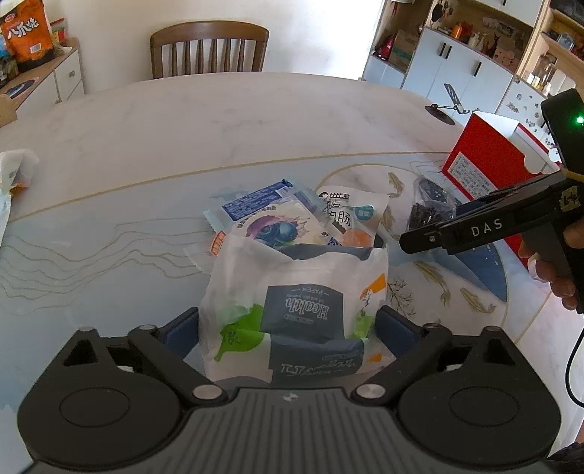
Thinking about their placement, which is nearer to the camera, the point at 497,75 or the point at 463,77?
the point at 497,75

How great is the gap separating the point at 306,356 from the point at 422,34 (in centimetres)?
278.7

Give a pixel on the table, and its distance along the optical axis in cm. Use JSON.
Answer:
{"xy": [255, 119], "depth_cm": 34.9}

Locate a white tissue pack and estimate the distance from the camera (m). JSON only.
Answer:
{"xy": [292, 304], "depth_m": 0.120}

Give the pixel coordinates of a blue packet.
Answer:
(252, 203)

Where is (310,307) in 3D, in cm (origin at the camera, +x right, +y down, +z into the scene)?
(0.8, 3.1, 11.9)

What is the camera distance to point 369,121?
1.361 ft

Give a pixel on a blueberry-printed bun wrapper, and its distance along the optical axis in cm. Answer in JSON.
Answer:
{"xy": [273, 228], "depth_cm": 17.6}

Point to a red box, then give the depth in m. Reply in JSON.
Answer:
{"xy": [489, 170], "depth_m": 0.292}

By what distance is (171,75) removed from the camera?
0.865m

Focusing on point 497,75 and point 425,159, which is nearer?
point 425,159

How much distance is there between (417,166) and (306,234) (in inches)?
10.45

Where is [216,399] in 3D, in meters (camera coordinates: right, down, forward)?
(-0.018, 0.038, 0.056)

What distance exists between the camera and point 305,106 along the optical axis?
0.404m

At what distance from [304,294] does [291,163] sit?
203 mm

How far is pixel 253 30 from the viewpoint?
2.734 feet

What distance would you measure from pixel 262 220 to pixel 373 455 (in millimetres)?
155

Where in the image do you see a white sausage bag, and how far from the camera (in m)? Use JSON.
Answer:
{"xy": [348, 215], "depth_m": 0.229}

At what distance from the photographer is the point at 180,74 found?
2.914ft

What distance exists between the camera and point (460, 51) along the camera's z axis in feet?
5.148

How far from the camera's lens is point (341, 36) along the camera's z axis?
1.024 m

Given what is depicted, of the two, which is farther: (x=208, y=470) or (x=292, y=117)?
(x=292, y=117)

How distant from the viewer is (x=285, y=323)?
117 mm
